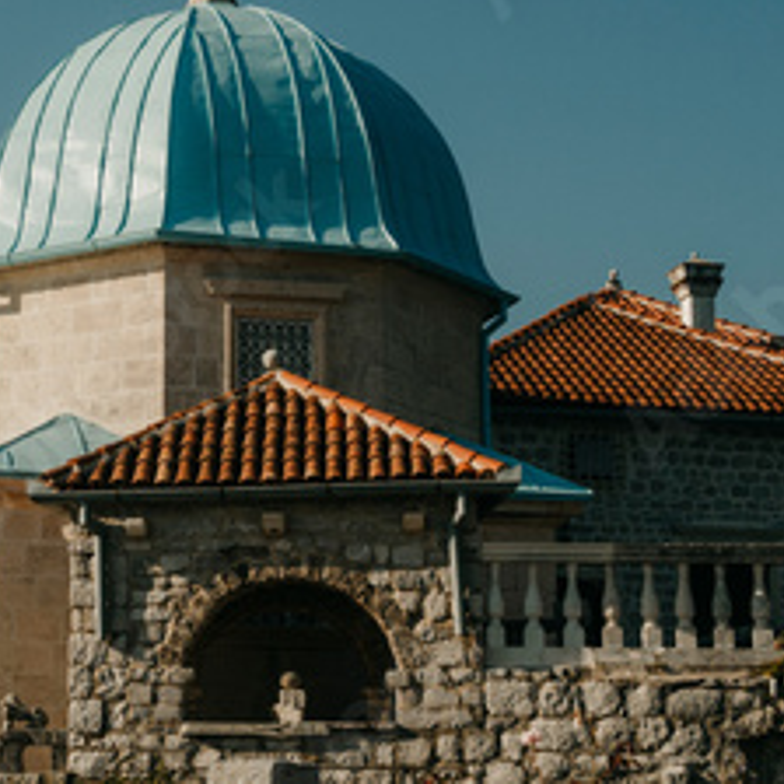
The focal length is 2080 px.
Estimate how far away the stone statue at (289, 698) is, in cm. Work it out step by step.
Edges: (293, 671), (285, 726)
Physical size ≈ 39.1 cm
Size in the image = √((293 − 285)² + (726 − 671)²) = 56 px
Distance from the camera = focal length × physical size / size in the image = 2080 × 39.1 / 56 = 1452.3 cm
